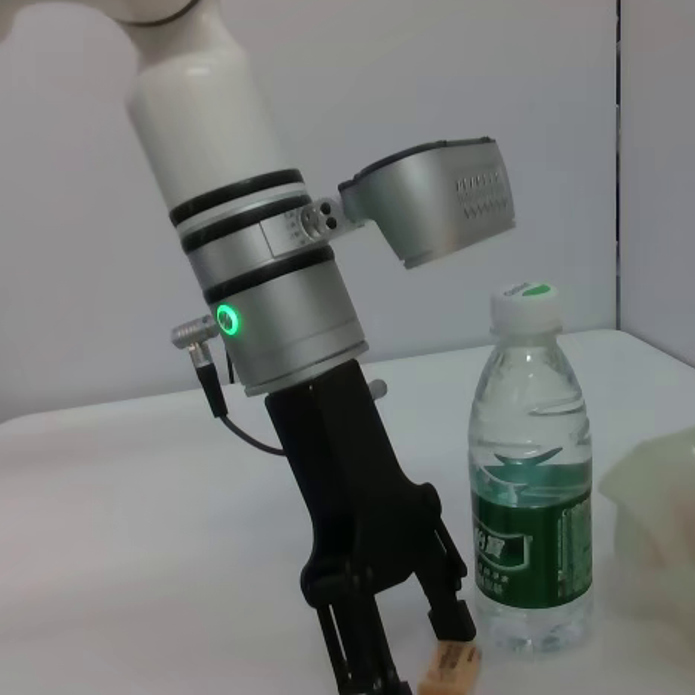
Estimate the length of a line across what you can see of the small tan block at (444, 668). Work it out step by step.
True span ≈ 2.3 cm
Edges: (427, 668), (478, 668)
Apparent span = 478 - 427 = 51 px
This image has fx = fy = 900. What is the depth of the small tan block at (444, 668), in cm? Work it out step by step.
Distance from the camera = focal length · true span / apparent span = 900 · 2.3 / 51 = 40.6 cm
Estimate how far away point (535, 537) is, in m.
0.417
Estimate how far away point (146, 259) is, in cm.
80.4
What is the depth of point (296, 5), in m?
0.777
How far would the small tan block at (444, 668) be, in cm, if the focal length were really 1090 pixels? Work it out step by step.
Distance from the camera = focal length · true span / apparent span = 1090 · 2.3 / 51 = 49.2 cm
